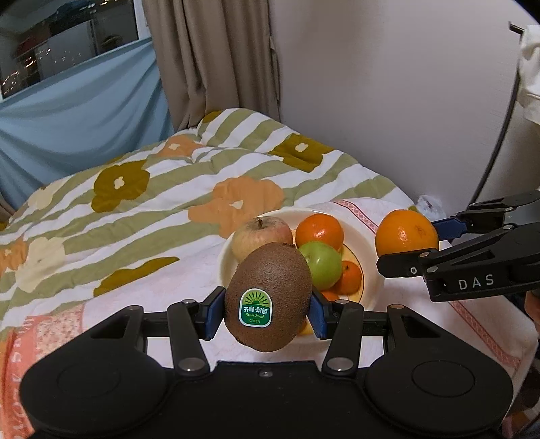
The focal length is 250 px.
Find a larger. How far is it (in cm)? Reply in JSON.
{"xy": [319, 231], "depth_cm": 30.0}
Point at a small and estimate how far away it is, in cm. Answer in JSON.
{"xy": [349, 277], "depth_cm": 27.2}
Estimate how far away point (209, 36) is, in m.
0.880
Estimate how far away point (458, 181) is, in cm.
67.4
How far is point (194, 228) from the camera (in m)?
0.651
